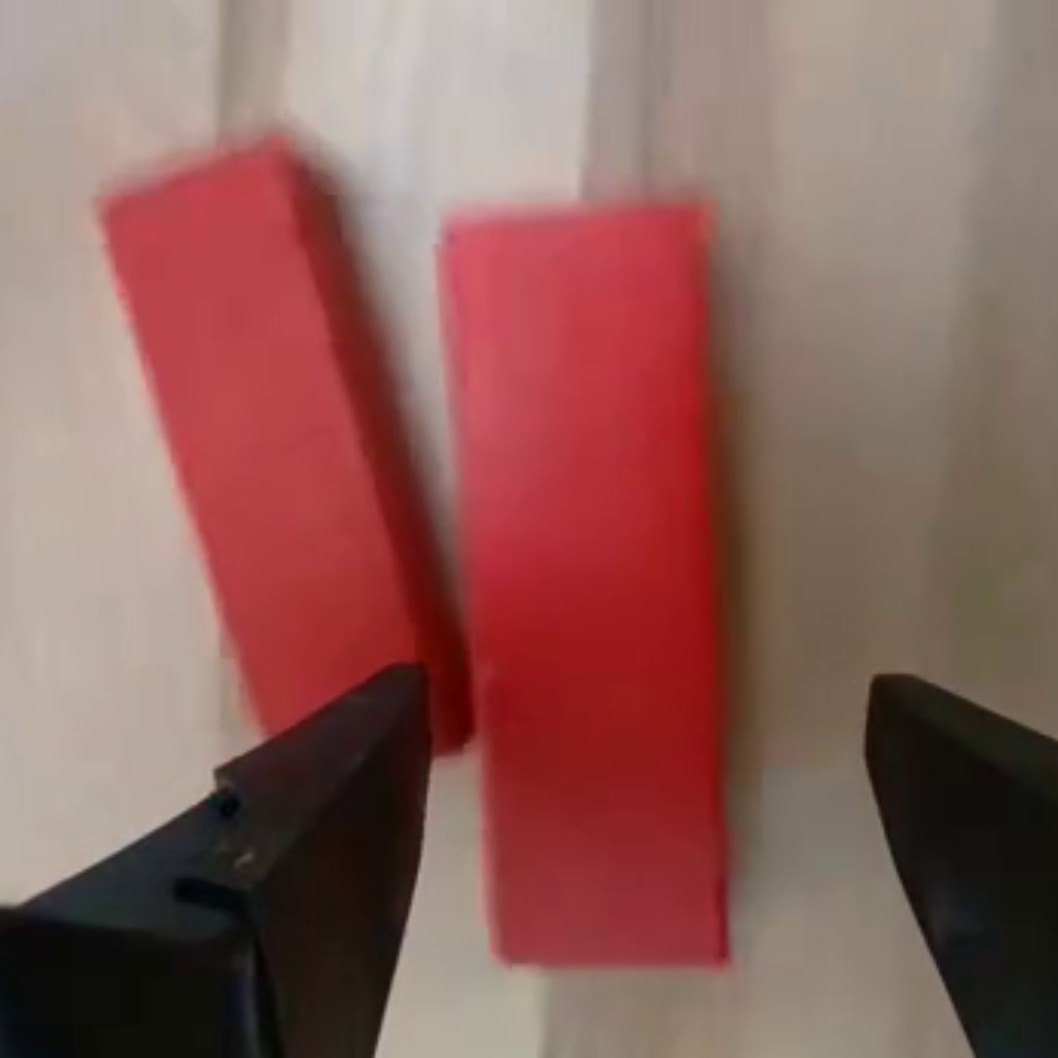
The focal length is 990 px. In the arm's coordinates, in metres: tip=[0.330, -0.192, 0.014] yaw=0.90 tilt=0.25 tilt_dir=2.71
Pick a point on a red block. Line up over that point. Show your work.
Red block: pixel (577, 324)
Going straight down, the gripper lands at: (658, 704)
Gap right in the image: about -0.009 m
Gap up in the image: about 0.045 m
Image right, in the arm's axes = (cos(yaw), sin(yaw)) = (cos(0.90), sin(0.90)) = (0.622, 0.783)
Image up, in the arm's axes = (-sin(yaw), cos(yaw)) = (-0.783, 0.622)
Move = gap right * image right + gap up * image up = -0.009 * (0.622, 0.783) + 0.045 * (-0.783, 0.622) = (-0.041, 0.021) m
New position = tip + move = (0.330, -0.192) + (-0.041, 0.021) = (0.289, -0.171) m
Length of the move = sqrt((-0.041)^2 + 0.021^2) = 0.046 m
Lined up before moving (within 0.02 m)? 0.046 >= 0.02, so no
